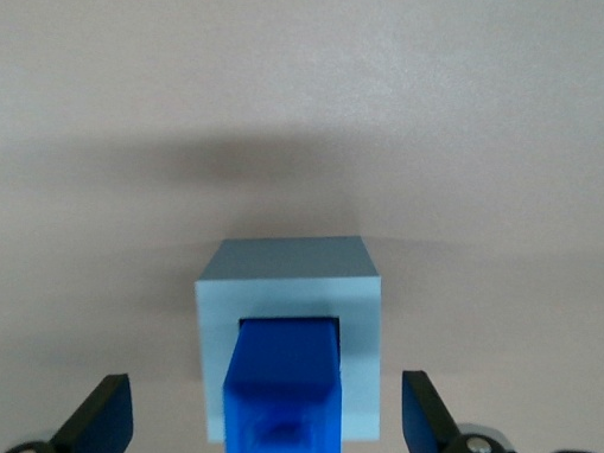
Q: Depth estimate for the spot at pixel x=241, y=185, please. [cm] Just the number.
A: 29.9
Q: If I'm looking through this camera, how far away is the spot at pixel x=234, y=445? [cm] Just the number.
A: 18.0
Q: In the actual world, the spot at pixel x=43, y=269 is how far from the spot at pixel x=234, y=445? [cm] Just the number.
A: 20.9
Q: How far away from the viewer does the spot at pixel x=267, y=316 sit? [cm] Just the number.
A: 23.4
